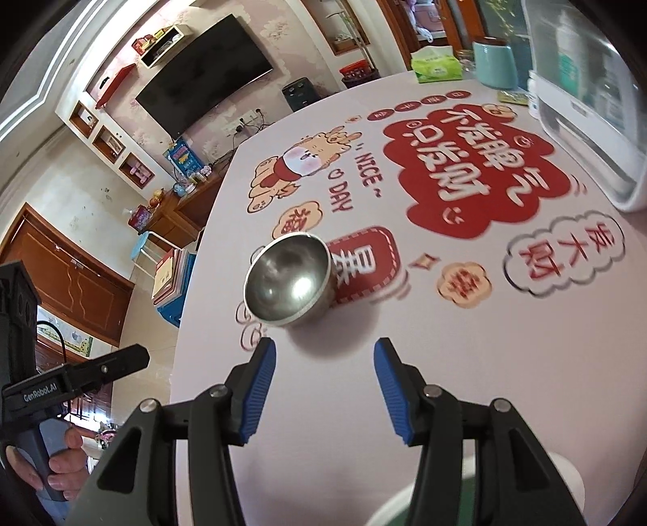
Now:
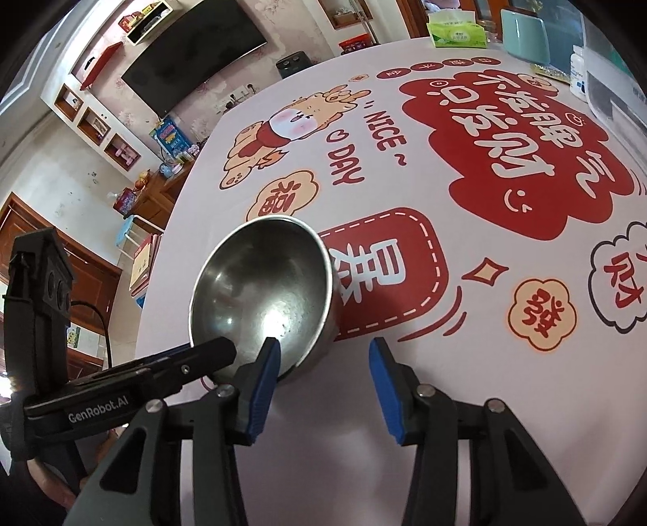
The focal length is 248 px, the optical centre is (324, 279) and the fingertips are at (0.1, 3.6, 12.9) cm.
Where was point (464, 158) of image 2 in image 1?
[420, 189]
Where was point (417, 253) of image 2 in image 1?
[383, 254]
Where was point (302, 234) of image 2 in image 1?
[316, 244]
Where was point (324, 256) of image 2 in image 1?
[329, 258]
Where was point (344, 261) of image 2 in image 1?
[339, 261]
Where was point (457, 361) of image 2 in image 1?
[404, 314]
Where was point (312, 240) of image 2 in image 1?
[323, 248]
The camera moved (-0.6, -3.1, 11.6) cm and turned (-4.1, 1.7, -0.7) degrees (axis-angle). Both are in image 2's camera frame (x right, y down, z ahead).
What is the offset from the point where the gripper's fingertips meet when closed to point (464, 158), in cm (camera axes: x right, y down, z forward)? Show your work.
Match in image 1: (420, 189)
Lens distortion: too large to triangulate
Estimated depth: about 18.4 cm
Right of the camera: about 13.0 cm
Down from the camera: about -11.2 cm
From the fingertips = (right, down, depth) - fingertips = (13.0, -11.2, 18.4) - (0.1, 3.6, 12.9) = (12.9, -14.8, 5.5) cm
Between the fingers? no
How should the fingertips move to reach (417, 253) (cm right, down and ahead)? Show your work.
Match in image 1: (383, 254)
Lens distortion: too large to triangulate
Estimated depth: about 16.9 cm
Right of the camera: about 6.7 cm
Down from the camera: about -1.8 cm
From the fingertips = (right, down, depth) - fingertips = (6.7, -1.8, 16.9) - (0.1, 3.6, 12.9) = (6.6, -5.4, 4.0) cm
Between the fingers? no
